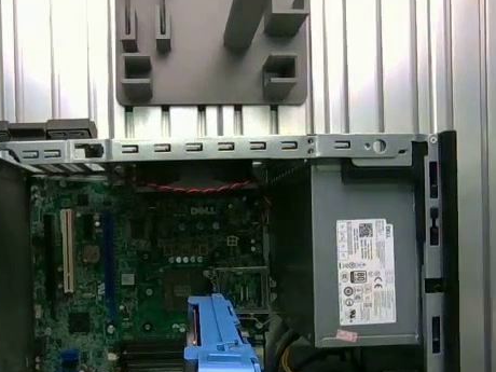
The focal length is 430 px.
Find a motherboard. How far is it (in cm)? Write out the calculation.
Position in the image: (122, 252)
Opposite edges: (34, 293), (270, 287)
Span in the image = sqrt((270 - 34)^2 + (293 - 287)^2) = 236 px
Actual span ≈ 24.5 cm
Depth = focal length * actual span / span in the image = 430 * 24.5 / 236 = 44.6 cm
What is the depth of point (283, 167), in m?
0.38
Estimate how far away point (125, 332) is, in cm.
44.8
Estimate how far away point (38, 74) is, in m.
0.46
